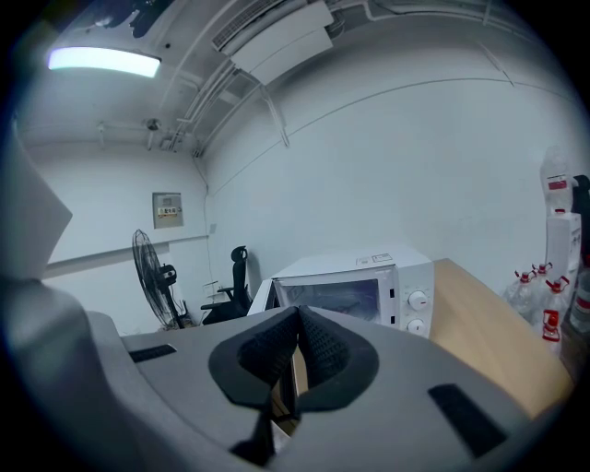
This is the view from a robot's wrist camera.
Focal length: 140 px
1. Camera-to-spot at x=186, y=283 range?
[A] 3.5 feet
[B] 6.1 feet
B
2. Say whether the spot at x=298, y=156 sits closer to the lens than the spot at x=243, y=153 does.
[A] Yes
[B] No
A
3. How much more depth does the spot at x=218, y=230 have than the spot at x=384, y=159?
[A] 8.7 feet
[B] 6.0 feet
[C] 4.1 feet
C
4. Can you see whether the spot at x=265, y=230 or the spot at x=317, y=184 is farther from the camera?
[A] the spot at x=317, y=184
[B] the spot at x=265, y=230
B
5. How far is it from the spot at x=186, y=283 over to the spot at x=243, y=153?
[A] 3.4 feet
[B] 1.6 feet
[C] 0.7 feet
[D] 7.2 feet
D
